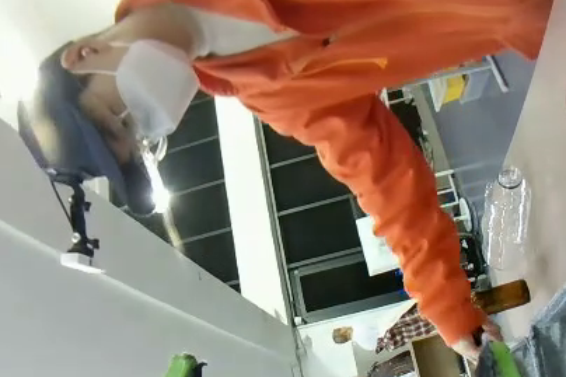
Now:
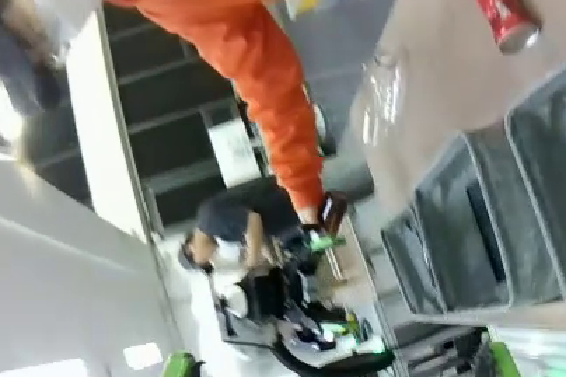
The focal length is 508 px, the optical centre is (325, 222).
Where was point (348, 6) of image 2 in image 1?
[491, 99]
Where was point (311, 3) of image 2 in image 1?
[457, 93]
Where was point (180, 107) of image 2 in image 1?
[329, 194]
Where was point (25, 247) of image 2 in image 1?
[162, 322]
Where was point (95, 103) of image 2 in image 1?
[246, 185]
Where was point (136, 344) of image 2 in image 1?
out of view
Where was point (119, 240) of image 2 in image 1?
[262, 321]
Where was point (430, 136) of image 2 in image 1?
[555, 264]
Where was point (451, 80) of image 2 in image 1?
out of view
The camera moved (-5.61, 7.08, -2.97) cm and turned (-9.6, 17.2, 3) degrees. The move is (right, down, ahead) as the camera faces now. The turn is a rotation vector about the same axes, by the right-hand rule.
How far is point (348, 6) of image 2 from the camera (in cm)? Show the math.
Match in image 1: (491, 99)
Lens distortion: too large to triangulate
Depth by eye ≈ 329.1 cm
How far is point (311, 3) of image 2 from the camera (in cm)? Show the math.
Match in image 1: (457, 93)
Lens distortion: too large to triangulate
Depth by eye ≈ 349.5 cm
